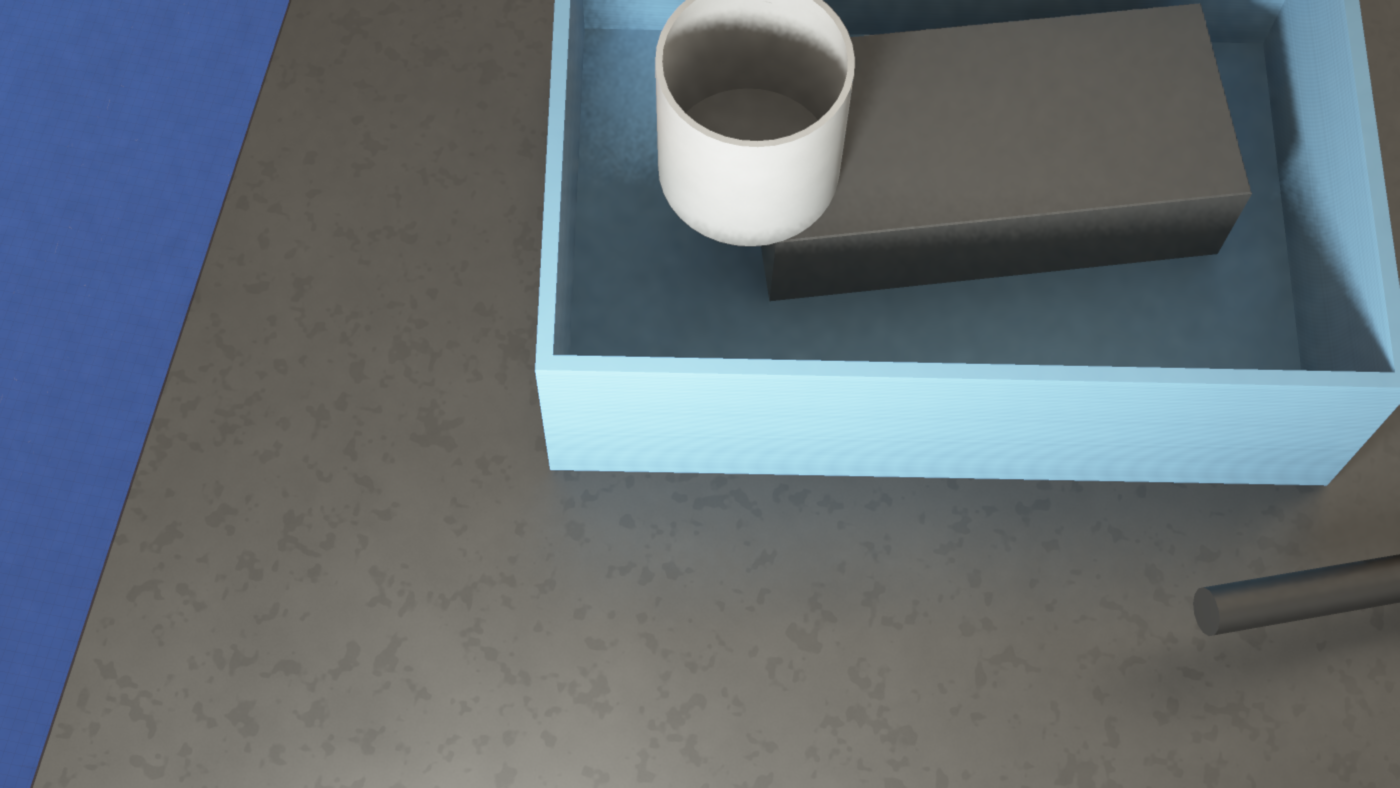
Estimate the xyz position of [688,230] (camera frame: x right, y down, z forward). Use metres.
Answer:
(-0.006, -0.084, 1.000)

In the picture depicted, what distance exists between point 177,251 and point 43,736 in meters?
0.517

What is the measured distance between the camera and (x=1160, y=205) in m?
0.940

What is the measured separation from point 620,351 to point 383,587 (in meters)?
0.165

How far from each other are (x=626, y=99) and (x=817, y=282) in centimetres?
15.2

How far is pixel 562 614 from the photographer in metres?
0.921

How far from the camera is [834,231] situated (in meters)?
0.928

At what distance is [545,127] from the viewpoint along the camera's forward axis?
102.6cm

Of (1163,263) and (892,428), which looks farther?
(1163,263)

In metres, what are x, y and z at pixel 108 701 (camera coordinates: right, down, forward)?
(-0.274, 0.142, 0.901)

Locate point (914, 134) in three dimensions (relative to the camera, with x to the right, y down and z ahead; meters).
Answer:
(0.105, -0.126, 0.949)

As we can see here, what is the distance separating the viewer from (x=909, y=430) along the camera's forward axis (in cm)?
89.7

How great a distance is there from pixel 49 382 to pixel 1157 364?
4.375 feet

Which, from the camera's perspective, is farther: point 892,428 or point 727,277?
point 727,277

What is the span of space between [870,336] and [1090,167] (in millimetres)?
136

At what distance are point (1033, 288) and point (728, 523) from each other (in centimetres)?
20.0

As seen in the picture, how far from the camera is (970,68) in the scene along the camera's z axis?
96.5 centimetres

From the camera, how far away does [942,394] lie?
85.8cm

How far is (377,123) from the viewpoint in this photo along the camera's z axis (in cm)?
102.5

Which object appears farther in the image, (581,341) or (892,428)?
(581,341)

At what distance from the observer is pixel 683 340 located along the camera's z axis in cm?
97.5
